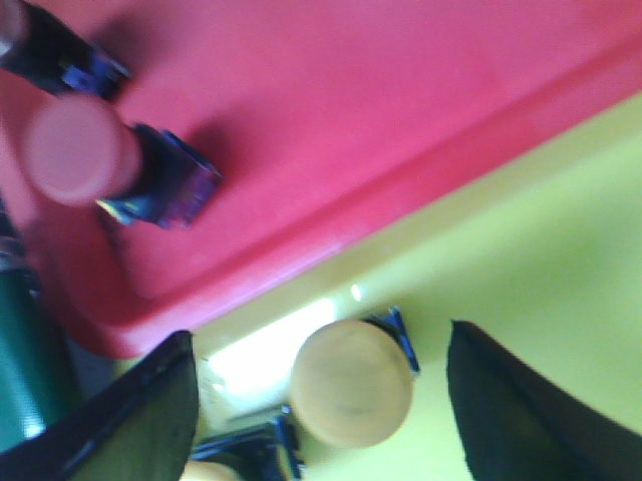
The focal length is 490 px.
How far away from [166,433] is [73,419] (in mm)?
20

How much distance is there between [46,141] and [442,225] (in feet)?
0.515

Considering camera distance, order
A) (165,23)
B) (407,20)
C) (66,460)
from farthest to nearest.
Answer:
(165,23)
(407,20)
(66,460)

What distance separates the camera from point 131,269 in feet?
0.807

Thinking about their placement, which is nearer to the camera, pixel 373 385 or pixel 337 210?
pixel 373 385

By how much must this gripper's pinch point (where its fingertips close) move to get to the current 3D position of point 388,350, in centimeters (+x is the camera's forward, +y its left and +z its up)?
(3.2, -1.8, -0.4)

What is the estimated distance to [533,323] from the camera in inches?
8.28

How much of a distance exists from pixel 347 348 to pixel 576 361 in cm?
11.4

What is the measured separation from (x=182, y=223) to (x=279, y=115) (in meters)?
0.069

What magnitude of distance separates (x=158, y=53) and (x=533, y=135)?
18.1cm

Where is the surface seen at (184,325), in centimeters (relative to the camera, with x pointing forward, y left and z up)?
(20.8, 5.6, -4.0)

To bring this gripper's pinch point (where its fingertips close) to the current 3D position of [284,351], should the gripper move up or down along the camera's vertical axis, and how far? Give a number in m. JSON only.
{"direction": "down", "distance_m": 0.025}

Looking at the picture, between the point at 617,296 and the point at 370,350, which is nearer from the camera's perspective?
the point at 370,350

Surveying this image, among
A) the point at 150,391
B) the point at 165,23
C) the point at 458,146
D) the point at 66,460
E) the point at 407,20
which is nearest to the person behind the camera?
the point at 66,460

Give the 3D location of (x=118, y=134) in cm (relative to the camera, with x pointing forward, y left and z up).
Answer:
(16.6, 6.6, 3.2)

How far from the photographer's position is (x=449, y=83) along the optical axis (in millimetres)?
222

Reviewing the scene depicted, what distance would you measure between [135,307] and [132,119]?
95 millimetres

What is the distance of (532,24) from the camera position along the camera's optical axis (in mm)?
215

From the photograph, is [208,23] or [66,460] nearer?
[66,460]

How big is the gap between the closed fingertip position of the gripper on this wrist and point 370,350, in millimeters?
35

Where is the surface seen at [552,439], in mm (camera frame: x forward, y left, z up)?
(69, -32, -29)

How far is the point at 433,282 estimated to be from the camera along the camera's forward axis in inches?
8.62

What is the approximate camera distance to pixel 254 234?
237mm

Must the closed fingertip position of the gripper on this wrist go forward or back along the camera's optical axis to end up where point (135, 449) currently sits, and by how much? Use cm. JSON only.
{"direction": "back", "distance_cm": 3.6}

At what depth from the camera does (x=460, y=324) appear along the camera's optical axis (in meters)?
0.113

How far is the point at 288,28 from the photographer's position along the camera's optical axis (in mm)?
238

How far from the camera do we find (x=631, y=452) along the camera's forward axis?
0.212 ft
